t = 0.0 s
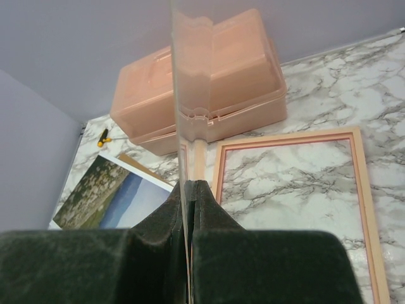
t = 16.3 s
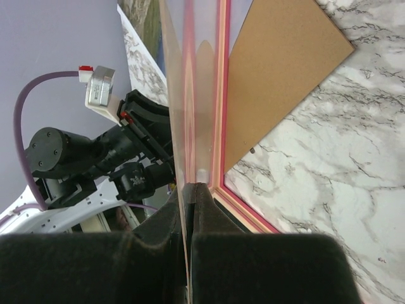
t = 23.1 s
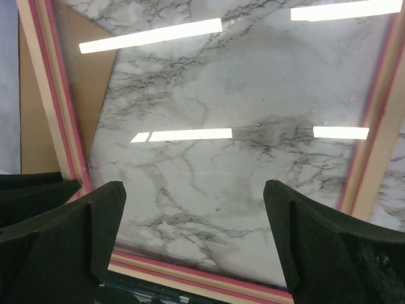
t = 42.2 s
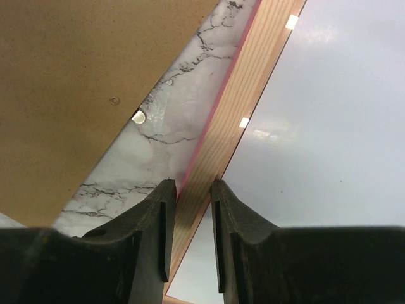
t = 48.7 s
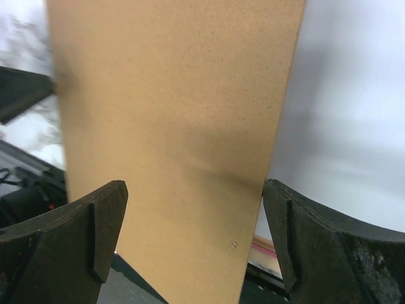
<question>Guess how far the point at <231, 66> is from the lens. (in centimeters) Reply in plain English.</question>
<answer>The point at <231, 66> has a depth from the camera of 14.4 cm.</answer>
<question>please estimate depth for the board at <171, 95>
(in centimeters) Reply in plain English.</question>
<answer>The distance between the lens and the board at <171, 95> is 17.9 cm.</answer>
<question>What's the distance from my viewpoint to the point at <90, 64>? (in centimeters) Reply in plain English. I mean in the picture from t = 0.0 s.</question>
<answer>The distance between the lens and the point at <90, 64> is 79.5 cm.</answer>
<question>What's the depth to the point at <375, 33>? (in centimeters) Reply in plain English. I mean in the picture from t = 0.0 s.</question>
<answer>Seen from the camera, the point at <375, 33> lies at a depth of 64.7 cm.</answer>
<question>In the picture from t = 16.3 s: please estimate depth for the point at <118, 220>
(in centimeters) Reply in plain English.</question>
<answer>Relative to the camera, the point at <118, 220> sits at a depth of 321.7 cm.</answer>
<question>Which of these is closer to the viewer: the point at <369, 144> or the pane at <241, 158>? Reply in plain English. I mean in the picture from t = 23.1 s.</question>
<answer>Checking the point at <369, 144> against the pane at <241, 158>, the one with less depth is the point at <369, 144>.</answer>
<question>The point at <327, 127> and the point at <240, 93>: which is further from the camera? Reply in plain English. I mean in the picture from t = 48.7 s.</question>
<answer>In terms of distance to the camera, between the point at <327, 127> and the point at <240, 93> the larger belongs to the point at <327, 127>.</answer>
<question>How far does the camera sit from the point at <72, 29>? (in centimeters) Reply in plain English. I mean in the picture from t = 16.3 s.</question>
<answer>The range from the camera to the point at <72, 29> is 62.5 cm.</answer>
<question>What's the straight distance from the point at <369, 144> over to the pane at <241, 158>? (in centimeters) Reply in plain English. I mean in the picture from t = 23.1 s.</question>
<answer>A straight line from the point at <369, 144> to the pane at <241, 158> would be 11.4 cm long.</answer>
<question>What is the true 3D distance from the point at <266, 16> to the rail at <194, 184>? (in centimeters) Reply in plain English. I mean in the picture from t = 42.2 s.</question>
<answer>The estimated distance from the rail at <194, 184> to the point at <266, 16> is 9.4 cm.</answer>
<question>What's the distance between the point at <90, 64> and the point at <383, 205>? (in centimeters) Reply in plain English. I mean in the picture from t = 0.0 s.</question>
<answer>From the point at <90, 64> to the point at <383, 205> it is 86.9 cm.</answer>
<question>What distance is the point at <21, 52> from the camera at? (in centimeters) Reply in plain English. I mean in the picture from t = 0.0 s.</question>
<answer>Along the camera's viewing axis, the point at <21, 52> is 76.8 cm out.</answer>
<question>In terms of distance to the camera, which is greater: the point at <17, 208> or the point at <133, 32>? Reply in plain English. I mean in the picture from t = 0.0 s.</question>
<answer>From the camera's viewpoint, the farther of the point at <17, 208> and the point at <133, 32> is the point at <17, 208>.</answer>
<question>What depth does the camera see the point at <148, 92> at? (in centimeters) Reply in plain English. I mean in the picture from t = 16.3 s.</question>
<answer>The distance from the camera to the point at <148, 92> is 63.1 cm.</answer>
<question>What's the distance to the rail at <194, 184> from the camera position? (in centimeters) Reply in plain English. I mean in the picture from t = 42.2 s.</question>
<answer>The rail at <194, 184> is at a depth of 14.4 cm.</answer>
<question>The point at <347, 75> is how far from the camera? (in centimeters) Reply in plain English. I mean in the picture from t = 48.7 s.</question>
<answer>The estimated depth of the point at <347, 75> from the camera is 15.9 cm.</answer>
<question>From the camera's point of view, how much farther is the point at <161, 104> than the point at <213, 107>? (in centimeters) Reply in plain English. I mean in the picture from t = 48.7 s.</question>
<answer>Subtracting the depth of the point at <213, 107> from that of the point at <161, 104> gives 2.9 cm.</answer>
